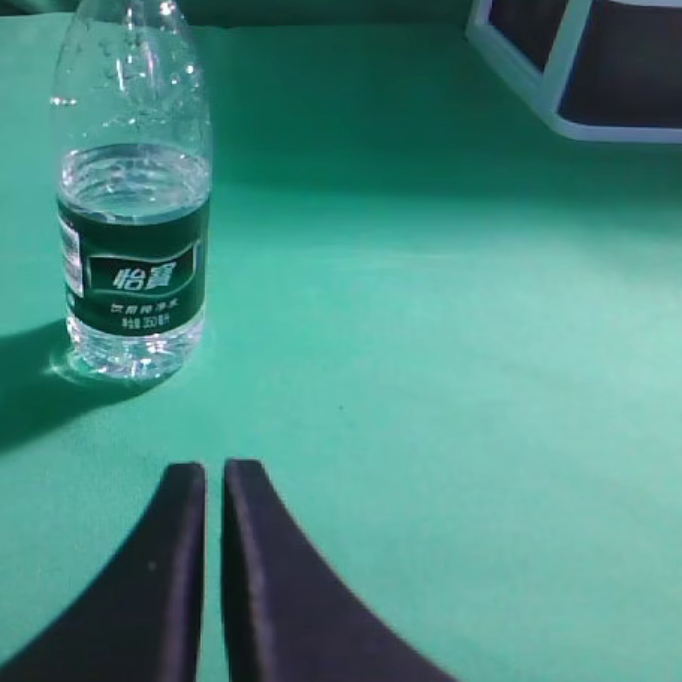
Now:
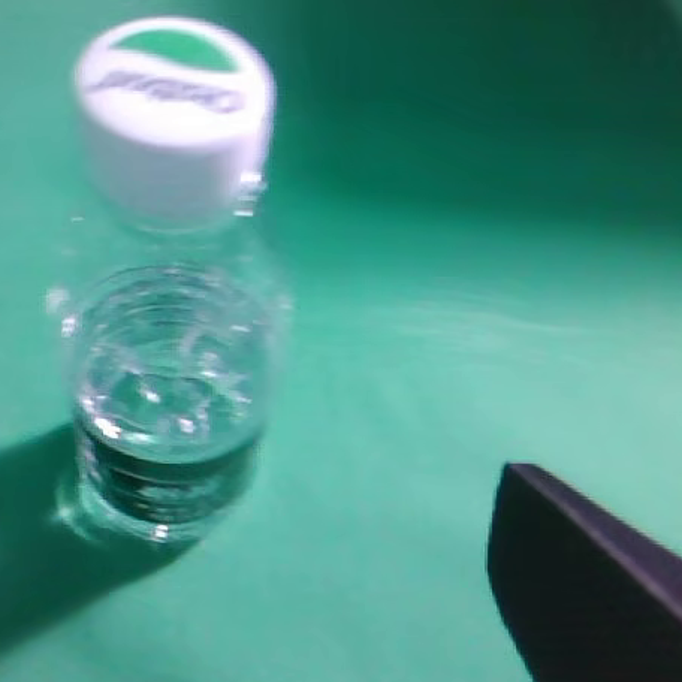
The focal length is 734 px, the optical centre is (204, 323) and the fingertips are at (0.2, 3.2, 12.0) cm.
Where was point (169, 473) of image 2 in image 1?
[135, 245]
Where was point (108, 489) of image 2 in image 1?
[89, 299]
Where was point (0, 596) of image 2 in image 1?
[3, 416]
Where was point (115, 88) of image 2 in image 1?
out of view
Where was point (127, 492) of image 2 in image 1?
[105, 290]
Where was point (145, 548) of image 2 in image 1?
[122, 386]
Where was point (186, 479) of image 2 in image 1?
[147, 256]
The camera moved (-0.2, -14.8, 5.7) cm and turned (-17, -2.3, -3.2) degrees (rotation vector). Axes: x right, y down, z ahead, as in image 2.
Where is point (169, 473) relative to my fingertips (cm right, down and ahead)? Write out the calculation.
Same point in image 1: (135, 245)
Lens distortion: small
With the camera's turn undone = (135, 245) rotated by (17, 2.3, 3.2) degrees = (172, 8)
Parallax in y = 8 - 473 = -465 px
Pixels from centre = 8 - 323 = -315 px
Depth = (focal length · move down - pixels from centre · move ahead) / parallax = (734 · (-14.8) - (-315) · 5.7) / (-465) = (-10863.2 - (-1795.5)) / (-465) = -9067.7 / (-465) = 19.5 cm
Right of the camera = (x - centre x) · depth / focal length = (169 - 204) · 19.5 / 734 = -0.9 cm
Down from the camera = (y - centre y) · depth / focal length = (473 - 323) · 19.5 / 734 = 4.0 cm
From the fingertips = (right, down, depth) - fingertips = (-0.9, 4.0, 19.5) - (0.2, 3.2, 12.0) = (-1.1, 0.8, 7.5) cm
Is that point where the fingertips would close? no
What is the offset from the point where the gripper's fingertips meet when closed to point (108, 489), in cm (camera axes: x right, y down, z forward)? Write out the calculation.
Same point in image 1: (89, 299)
Lens distortion: small
With the camera's turn undone = (89, 299) rotated by (17, 2.3, 3.2) degrees = (121, 67)
Parallax in y = 67 - 489 = -422 px
Pixels from centre = 67 - 323 = -256 px
Depth = (focal length · move down - pixels from centre · move ahead) / parallax = (734 · (-14.8) - (-256) · 5.7) / (-422) = (-10863.2 - (-1459.2)) / (-422) = -9404 / (-422) = 22.3 cm
Right of the camera = (x - centre x) · depth / focal length = (108 - 204) · 22.3 / 734 = -2.9 cm
Down from the camera = (y - centre y) · depth / focal length = (489 - 323) · 22.3 / 734 = 5.0 cm
From the fingertips = (right, down, depth) - fingertips = (-2.9, 5.0, 22.3) - (0.2, 3.2, 12.0) = (-3.1, 1.8, 10.3) cm
Is that point where the fingertips would close? no
